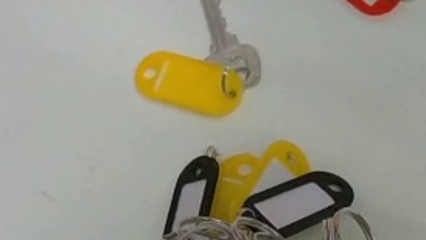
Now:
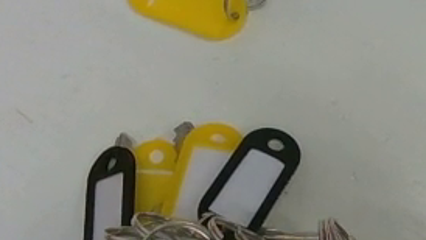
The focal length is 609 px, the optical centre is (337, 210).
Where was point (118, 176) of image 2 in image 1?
moved
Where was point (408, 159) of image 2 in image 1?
[397, 213]
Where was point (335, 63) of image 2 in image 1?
[325, 130]
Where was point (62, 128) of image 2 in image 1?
[81, 205]
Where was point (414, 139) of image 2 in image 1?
[401, 194]
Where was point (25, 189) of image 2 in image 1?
out of view
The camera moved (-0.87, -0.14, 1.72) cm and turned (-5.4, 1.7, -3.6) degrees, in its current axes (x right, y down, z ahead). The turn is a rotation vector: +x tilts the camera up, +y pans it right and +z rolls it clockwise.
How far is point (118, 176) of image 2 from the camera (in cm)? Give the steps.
In image 1: it moved, so can't triangulate
Estimated depth ~ 21.5 cm
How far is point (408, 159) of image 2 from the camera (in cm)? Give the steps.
In image 1: (397, 213)
Lens distortion: small
With the camera's turn undone = (397, 213) rotated by (5.4, -1.7, 3.6) degrees = (380, 159)
Disparity in x = 380 - 408 = -28 px
Pixels from centre = 380 - 337 = 43 px
Depth = (focal length * move right - pixels from centre * move ahead) / disparity = (609 * (-0.87) - 43 * 1.72) / (-28) = (-529.83 - 73.96) / (-28) = -603.79 / (-28) = 21.6 cm
